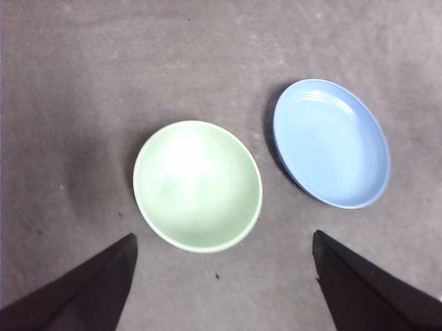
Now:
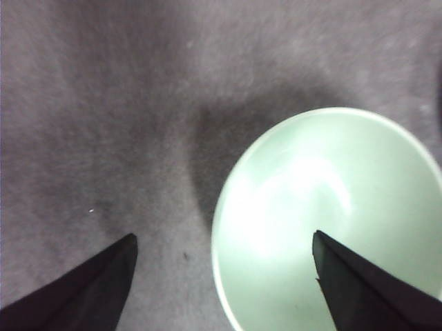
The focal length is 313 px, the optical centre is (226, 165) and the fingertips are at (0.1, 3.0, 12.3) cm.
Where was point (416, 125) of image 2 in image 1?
[252, 144]
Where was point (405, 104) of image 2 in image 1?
[245, 133]
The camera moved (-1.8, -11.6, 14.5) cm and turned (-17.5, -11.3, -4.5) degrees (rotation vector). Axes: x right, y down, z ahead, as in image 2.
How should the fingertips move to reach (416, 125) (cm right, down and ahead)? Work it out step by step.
Match in image 1: (252, 144)
Lens distortion: small
Corrected for the turn = (252, 144) rotated by (17.5, 11.3, 4.5) degrees = (327, 45)
Disparity in x = 327 - 416 = -89 px
Pixels from centre = 327 - 226 = 101 px
Depth = (focal length * move right - pixels from centre * move ahead) / disparity = (313 * (-1.8) - 101 * 14.5) / (-89) = (-563.4 - 1464.5) / (-89) = -2027.9 / (-89) = 22.8 cm
Right of the camera = (x - centre x) * depth / focal length = (416 - 226) * 22.8 / 313 = 13.8 cm
Down from the camera = (y - centre y) * depth / focal length = (125 - 165) * 22.8 / 313 = -2.9 cm
Offset = (right, down, depth) - fingertips = (13.8, -2.9, 22.8) - (0.1, 3.0, 12.3) = (13.7, -5.9, 10.5) cm
Between the fingers? no
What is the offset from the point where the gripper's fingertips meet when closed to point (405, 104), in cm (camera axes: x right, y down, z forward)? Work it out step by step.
Match in image 1: (245, 133)
Lens distortion: small
Corrected for the turn = (245, 133) rotated by (17.5, 11.3, 4.5) degrees = (320, 31)
Disparity in x = 320 - 405 = -85 px
Pixels from centre = 320 - 226 = 94 px
Depth = (focal length * move right - pixels from centre * move ahead) / disparity = (313 * (-1.8) - 94 * 14.5) / (-85) = (-563.4 - 1363) / (-85) = -1926.4 / (-85) = 22.7 cm
Right of the camera = (x - centre x) * depth / focal length = (405 - 226) * 22.7 / 313 = 13.0 cm
Down from the camera = (y - centre y) * depth / focal length = (104 - 165) * 22.7 / 313 = -4.4 cm
Offset = (right, down, depth) - fingertips = (13.0, -4.4, 22.7) - (0.1, 3.0, 12.3) = (12.9, -7.4, 10.4) cm
Between the fingers? no
